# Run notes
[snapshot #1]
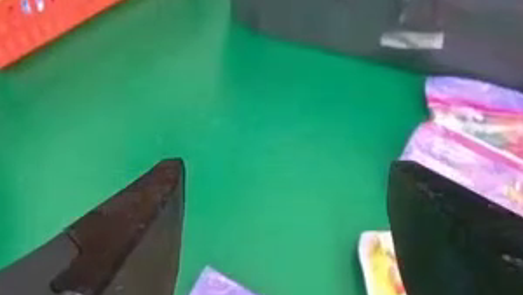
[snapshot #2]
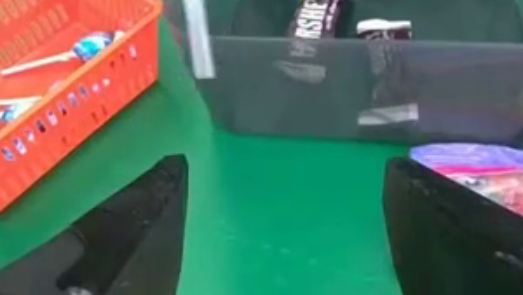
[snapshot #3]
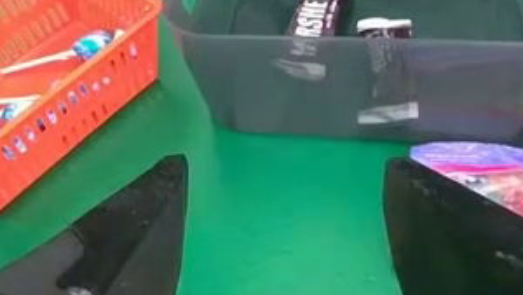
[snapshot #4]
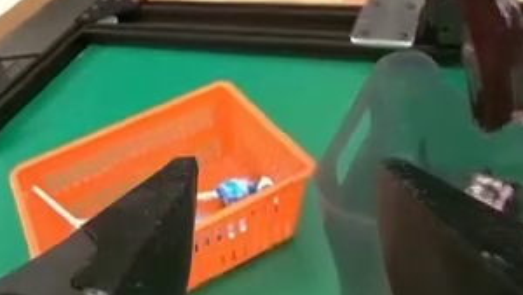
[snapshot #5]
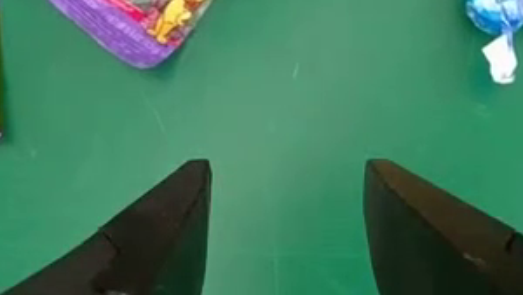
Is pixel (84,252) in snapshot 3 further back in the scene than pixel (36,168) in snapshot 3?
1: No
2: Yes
1
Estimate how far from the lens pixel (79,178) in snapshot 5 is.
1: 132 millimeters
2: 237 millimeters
2
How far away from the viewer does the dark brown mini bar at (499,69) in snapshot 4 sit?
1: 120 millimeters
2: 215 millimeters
2
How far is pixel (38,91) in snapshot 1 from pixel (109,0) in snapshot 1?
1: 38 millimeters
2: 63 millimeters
2
